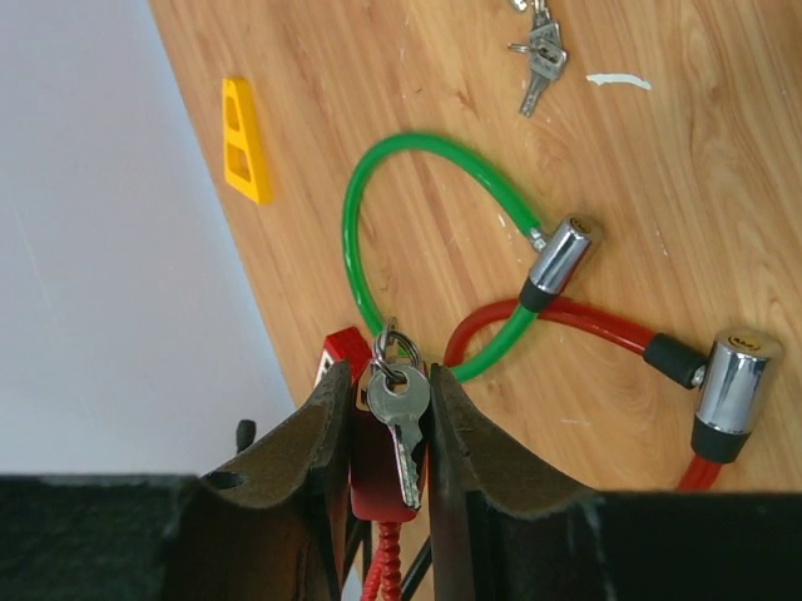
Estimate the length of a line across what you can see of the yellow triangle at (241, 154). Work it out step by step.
Physical size: about 12.7 cm
Endpoints: (227, 79), (251, 200)
Apparent size = sqrt((251 - 227)^2 + (200 - 79)^2) = 123 px
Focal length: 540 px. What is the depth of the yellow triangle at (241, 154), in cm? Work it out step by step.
Depth = focal length * physical size / apparent size = 540 * 12.7 / 123 = 55.8 cm
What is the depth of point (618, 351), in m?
0.291
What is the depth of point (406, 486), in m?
0.128
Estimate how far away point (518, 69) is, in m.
0.288
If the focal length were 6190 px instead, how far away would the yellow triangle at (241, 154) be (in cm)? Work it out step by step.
Depth = focal length * physical size / apparent size = 6190 * 12.7 / 123 = 639.1 cm
